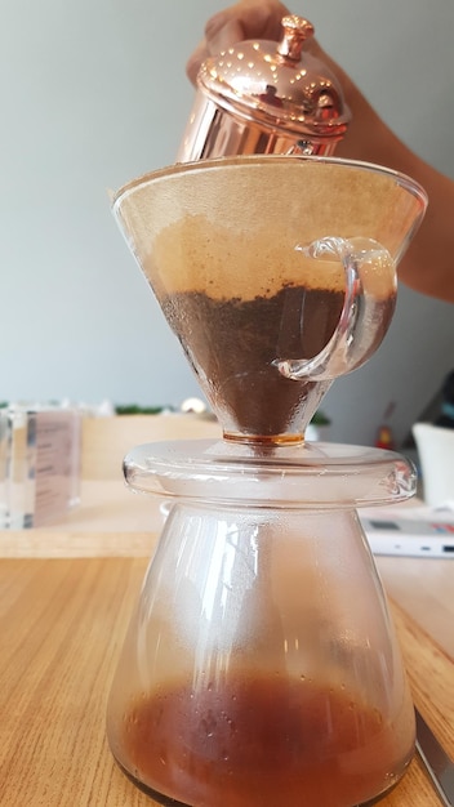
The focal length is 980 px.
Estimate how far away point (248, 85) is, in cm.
44.3
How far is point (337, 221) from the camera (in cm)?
38.4
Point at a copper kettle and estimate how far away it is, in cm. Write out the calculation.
Location: (266, 101)
Edges: (187, 124), (337, 80)
Span in pixels = √((337 − 187)² + (124 − 80)²) = 156 px
True span ≈ 7.2 cm
Distance = focal length × true span ÷ span in pixels = 980 × 7.2 ÷ 156 = 45.2 cm
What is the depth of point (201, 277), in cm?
39.8
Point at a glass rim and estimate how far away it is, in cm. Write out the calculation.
Location: (263, 160)
Edges: (111, 194), (415, 181)
Span in pixels = √((415 − 111)² + (194 − 181)²) = 304 px
True span ≈ 12.3 cm
Distance = focal length × true span ÷ span in pixels = 980 × 12.3 ÷ 304 = 39.7 cm
